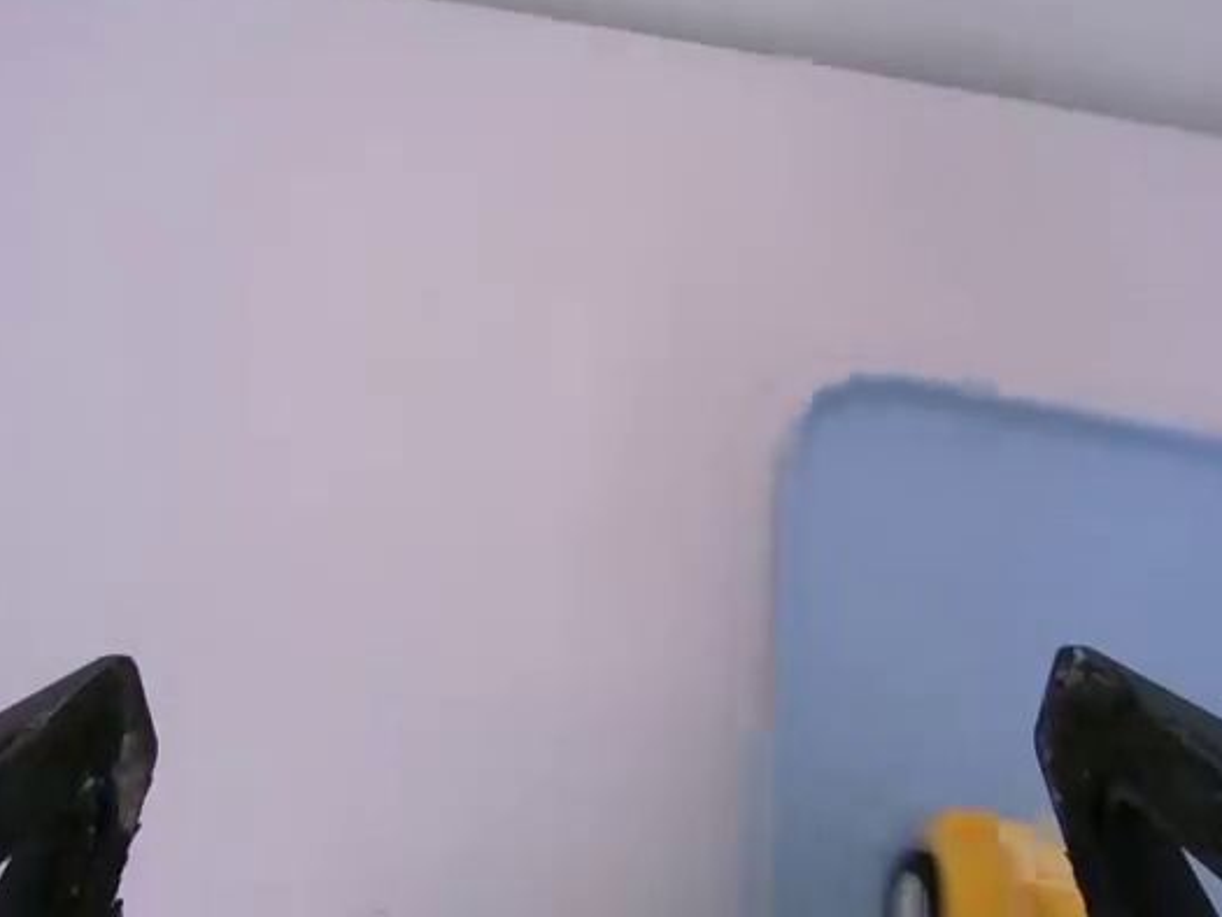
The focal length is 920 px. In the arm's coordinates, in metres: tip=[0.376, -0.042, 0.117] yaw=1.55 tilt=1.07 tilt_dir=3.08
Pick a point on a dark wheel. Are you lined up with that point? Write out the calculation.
Dark wheel: pixel (906, 883)
Going straight down, the gripper lands at: (554, 877)
Offset right in the picture ≈ 0.082 m
Offset up in the picture ≈ -0.002 m
Picture right, in the arm's axes = (cos(yaw), sin(yaw)) = (cos(1.55), sin(1.55)) = (0.021, 1.000)
Picture up, in the arm's axes = (-sin(yaw), cos(yaw)) = (-1.000, 0.021)
Move = offset right × picture right + offset up × picture up = 0.082 × (0.021, 1.000) + (-0.002) × (-1.000, 0.021) = (0.004, 0.082) m
Target = tip + move = (0.376, -0.042) + (0.004, 0.082) = (0.380, 0.040) m
Length of the move = √(0.004² + 0.082²) = 0.082 m
Lined up (within 0.02 m)? 0.082 ≥ 0.02, so no
